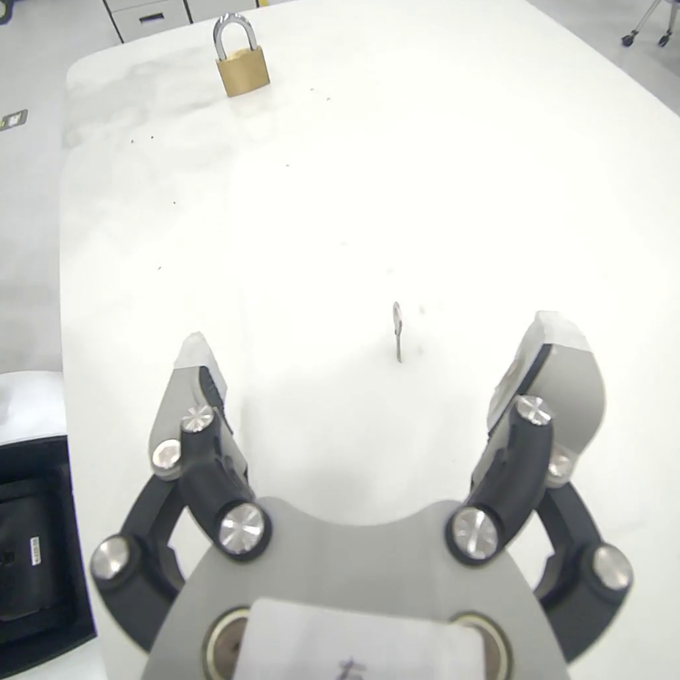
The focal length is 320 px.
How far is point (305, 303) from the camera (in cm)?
20.3
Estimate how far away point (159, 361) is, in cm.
18.9
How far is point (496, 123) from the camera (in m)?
0.287
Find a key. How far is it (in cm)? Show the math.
Pixel: (397, 330)
Opposite edges: (396, 301), (401, 362)
Apparent span = √((401 − 396)² + (362 − 301)²) = 61 px
Actual span ≈ 3.8 cm
Depth = focal length × actual span / apparent span = 320 × 3.8 / 61 = 19.9 cm
